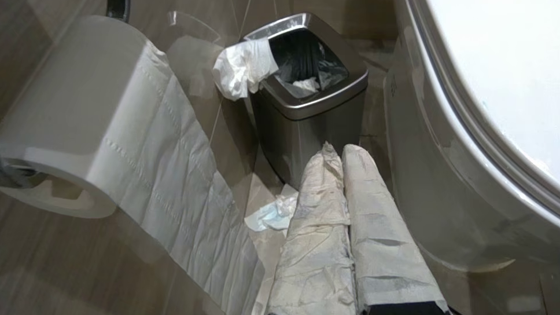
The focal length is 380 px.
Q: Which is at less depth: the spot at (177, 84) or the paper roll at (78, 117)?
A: The paper roll at (78, 117), it seems.
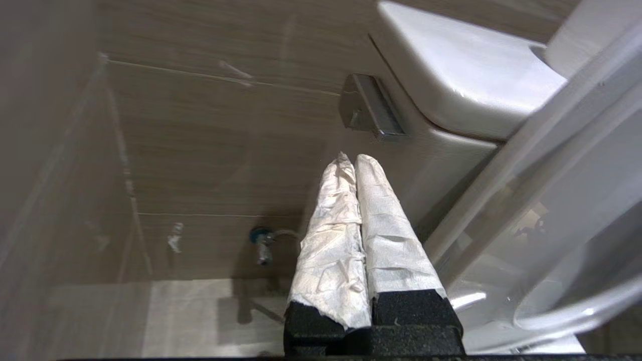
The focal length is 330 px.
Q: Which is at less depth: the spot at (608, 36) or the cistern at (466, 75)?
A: The cistern at (466, 75), it seems.
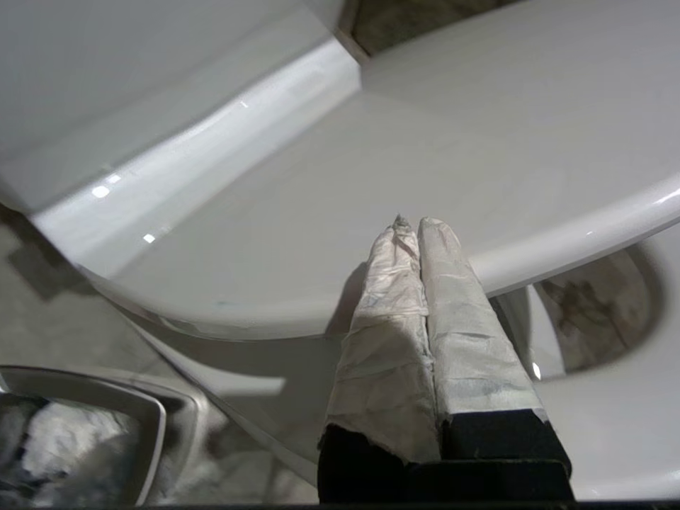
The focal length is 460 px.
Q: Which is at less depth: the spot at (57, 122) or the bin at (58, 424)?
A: The spot at (57, 122), it seems.
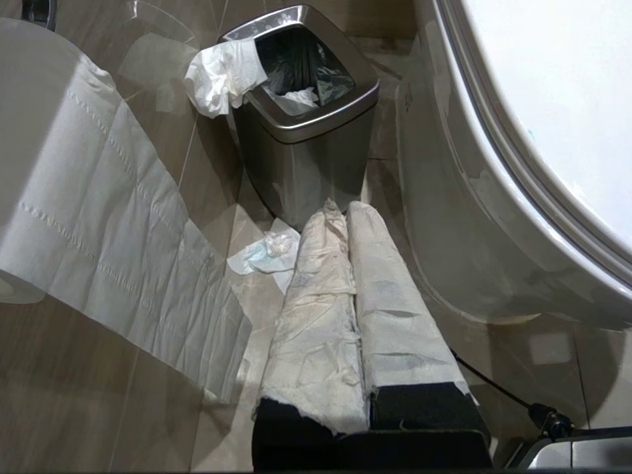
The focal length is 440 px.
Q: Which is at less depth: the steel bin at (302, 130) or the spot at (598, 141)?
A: The spot at (598, 141), it seems.
